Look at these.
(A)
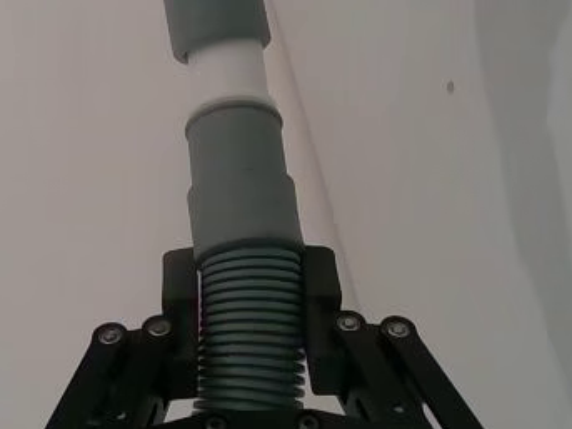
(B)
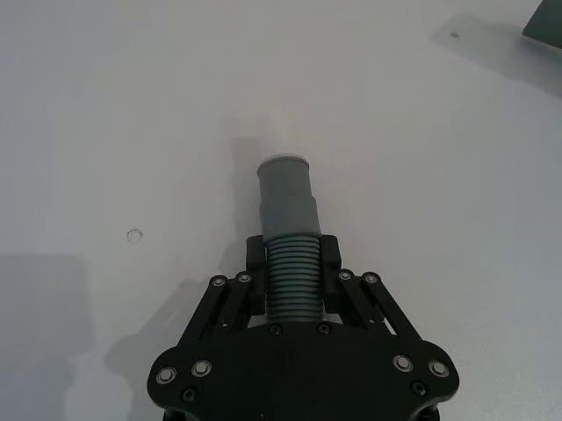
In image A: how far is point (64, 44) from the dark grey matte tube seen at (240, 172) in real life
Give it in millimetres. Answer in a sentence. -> The distance of the dark grey matte tube seen at (240, 172) from point (64, 44) is about 320 millimetres.
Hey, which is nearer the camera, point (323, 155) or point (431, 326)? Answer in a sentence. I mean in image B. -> In the depth comparison of point (323, 155) and point (431, 326), the closer one is point (431, 326).
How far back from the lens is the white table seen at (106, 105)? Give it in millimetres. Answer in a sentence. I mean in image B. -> The white table seen at (106, 105) lies at roughly 219 millimetres from the camera.
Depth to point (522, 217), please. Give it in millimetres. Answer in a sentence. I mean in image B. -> The distance from the camera to point (522, 217) is 197 millimetres.
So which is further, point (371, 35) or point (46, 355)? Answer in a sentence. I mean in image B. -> Comparing point (46, 355) and point (371, 35), the more distant object is point (371, 35).
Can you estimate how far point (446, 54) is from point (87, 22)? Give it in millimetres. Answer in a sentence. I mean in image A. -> The distance separating point (87, 22) and point (446, 54) is roughly 271 millimetres.
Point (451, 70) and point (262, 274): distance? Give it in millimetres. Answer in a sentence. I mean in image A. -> The Euclidean distance from point (451, 70) to point (262, 274) measures 144 millimetres.
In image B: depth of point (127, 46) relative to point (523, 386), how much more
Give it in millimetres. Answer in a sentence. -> The camera's distance to point (127, 46) is greater than its distance to point (523, 386) by 85 millimetres.
